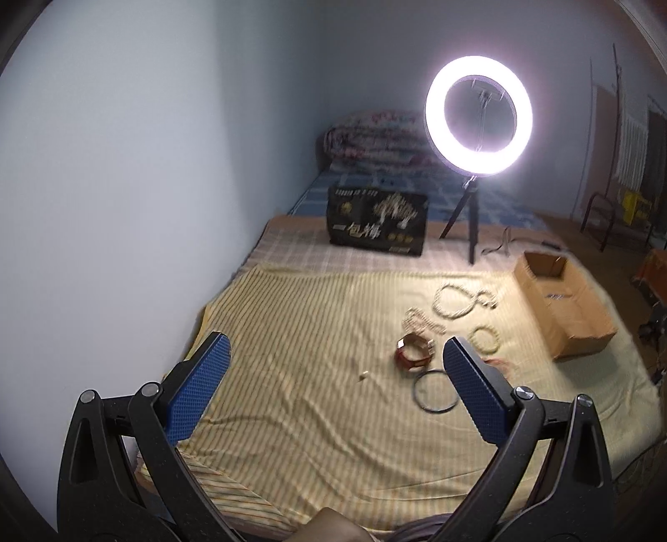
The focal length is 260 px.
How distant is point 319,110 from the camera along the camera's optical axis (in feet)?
3.87

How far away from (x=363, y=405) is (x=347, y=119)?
1.25 metres

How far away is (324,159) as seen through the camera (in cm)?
135.4

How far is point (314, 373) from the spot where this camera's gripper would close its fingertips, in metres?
0.25

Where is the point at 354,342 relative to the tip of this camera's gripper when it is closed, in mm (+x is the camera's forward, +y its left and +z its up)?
(260, -33, -90)

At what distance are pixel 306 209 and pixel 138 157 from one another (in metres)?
0.67

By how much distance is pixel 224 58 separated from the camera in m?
0.38

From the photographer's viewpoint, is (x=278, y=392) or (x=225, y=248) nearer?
(x=278, y=392)

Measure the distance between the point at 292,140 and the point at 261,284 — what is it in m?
0.60

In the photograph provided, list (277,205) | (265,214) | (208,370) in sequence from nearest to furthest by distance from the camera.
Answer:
(208,370) < (265,214) < (277,205)

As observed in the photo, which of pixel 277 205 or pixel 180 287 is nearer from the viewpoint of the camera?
pixel 180 287

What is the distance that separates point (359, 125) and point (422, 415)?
3.997ft

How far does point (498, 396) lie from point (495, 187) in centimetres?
142.9

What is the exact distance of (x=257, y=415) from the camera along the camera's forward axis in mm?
288

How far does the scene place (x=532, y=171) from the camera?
1495 millimetres

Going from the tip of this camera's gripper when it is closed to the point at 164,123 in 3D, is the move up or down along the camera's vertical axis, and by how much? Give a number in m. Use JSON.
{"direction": "up", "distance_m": 0.252}

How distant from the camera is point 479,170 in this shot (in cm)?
48.3

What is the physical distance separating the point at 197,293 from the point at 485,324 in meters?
0.53

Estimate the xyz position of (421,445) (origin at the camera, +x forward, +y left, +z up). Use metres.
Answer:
(0.246, -0.108, -0.224)

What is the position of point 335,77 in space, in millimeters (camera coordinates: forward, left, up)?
(1296, -11, 1154)

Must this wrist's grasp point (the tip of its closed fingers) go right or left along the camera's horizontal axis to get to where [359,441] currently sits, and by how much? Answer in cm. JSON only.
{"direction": "right", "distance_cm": 3.2}

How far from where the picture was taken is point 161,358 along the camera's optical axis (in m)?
0.33

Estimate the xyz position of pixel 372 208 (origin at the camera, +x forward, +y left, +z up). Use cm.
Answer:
(57.9, -8.8, 12.6)

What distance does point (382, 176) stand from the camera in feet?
3.95

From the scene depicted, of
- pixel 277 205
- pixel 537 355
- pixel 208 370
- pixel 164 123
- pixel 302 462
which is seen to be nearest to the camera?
pixel 208 370

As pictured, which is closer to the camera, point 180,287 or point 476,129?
point 180,287

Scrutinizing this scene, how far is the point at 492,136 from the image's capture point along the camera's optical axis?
17.12 inches
